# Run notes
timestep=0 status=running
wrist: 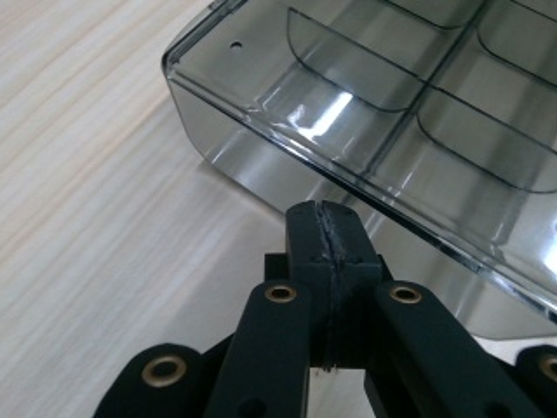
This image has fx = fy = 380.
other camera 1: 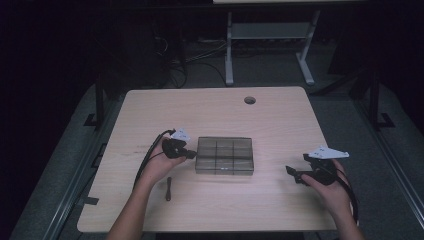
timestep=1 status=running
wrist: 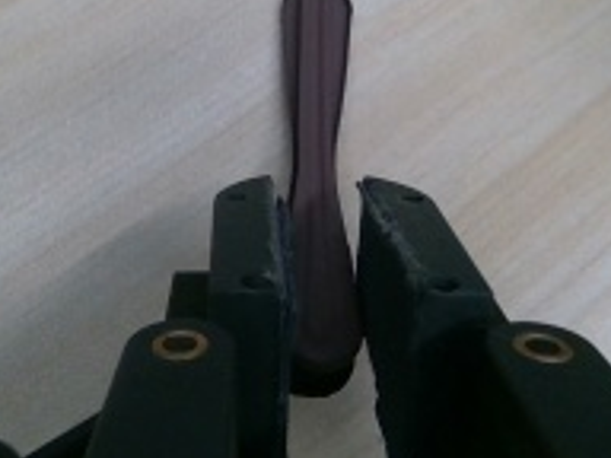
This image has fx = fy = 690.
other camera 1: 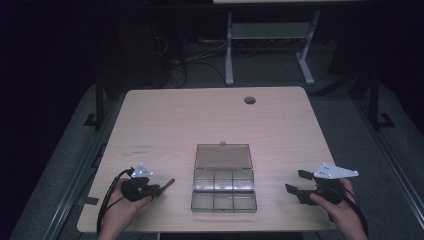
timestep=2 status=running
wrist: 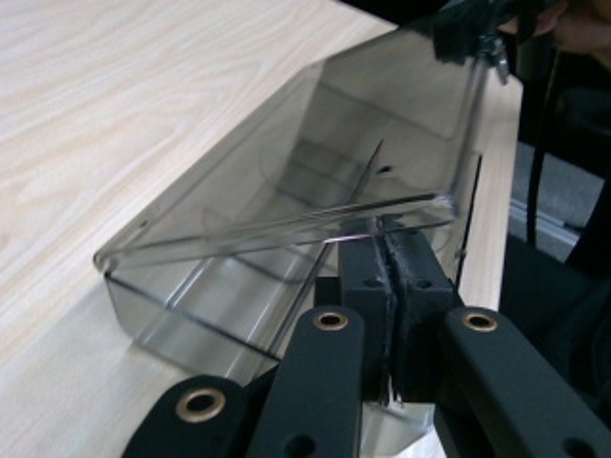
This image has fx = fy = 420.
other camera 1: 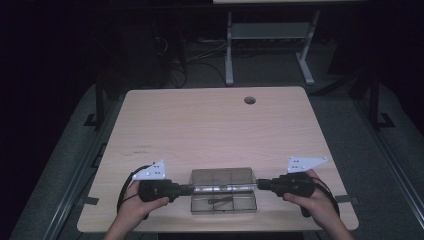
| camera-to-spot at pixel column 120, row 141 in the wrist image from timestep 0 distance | 15.1cm |
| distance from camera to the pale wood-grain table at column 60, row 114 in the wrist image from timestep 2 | 26.9cm |
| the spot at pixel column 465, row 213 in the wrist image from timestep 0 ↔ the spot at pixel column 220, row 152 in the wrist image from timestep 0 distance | 9.5cm |
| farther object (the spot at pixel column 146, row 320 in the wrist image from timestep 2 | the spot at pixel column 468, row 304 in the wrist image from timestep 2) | the spot at pixel column 468, row 304 in the wrist image from timestep 2 |
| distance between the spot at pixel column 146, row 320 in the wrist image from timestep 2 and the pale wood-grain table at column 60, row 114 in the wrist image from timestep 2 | 17.1cm |
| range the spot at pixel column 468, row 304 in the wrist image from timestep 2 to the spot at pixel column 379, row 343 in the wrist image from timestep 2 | 17.5cm |
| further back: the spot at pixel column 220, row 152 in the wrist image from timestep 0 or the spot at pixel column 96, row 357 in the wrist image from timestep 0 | the spot at pixel column 220, row 152 in the wrist image from timestep 0 |
